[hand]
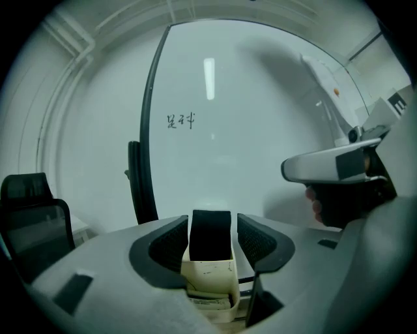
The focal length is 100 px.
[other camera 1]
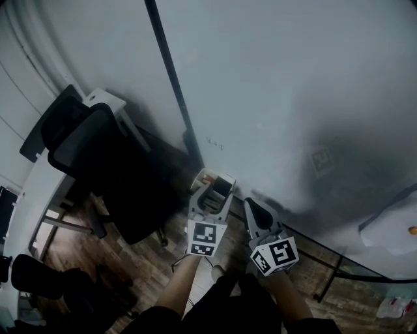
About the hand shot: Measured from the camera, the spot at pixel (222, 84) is fifteen centimetres away.
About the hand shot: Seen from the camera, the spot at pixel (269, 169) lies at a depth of fourteen centimetres.
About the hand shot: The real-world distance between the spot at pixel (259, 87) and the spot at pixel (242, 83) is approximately three centimetres.
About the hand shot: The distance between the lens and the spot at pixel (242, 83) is fifteen centimetres.
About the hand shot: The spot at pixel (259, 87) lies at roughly fourteen centimetres from the camera.
